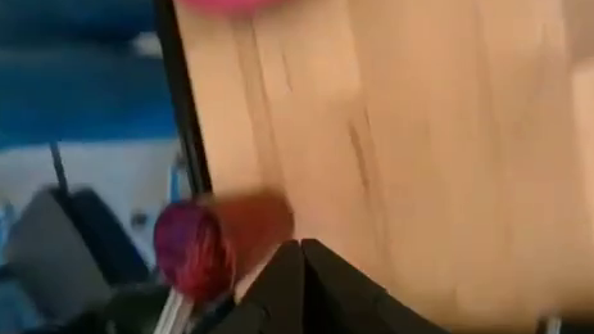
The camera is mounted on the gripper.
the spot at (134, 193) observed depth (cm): 165.4
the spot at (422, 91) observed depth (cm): 34.0
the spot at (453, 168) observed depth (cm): 33.4
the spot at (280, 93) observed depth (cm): 40.4
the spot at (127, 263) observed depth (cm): 105.9
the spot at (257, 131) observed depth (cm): 42.4
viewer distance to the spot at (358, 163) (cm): 37.2
